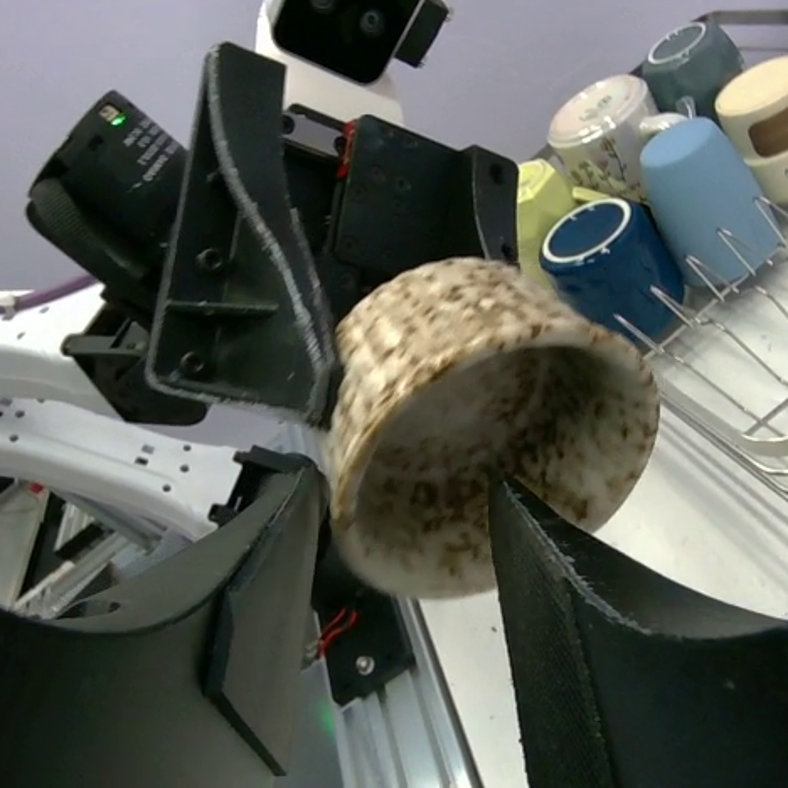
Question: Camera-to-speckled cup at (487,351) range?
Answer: 11.1cm.

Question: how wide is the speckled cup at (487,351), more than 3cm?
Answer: Yes.

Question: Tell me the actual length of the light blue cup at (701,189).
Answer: 11.9cm.

